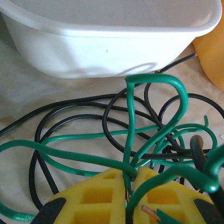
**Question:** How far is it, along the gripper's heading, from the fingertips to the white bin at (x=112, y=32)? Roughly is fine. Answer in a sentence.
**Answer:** Projected onto the approach axis, the distance from the fingertips to the white bin at (x=112, y=32) comes to 4cm.

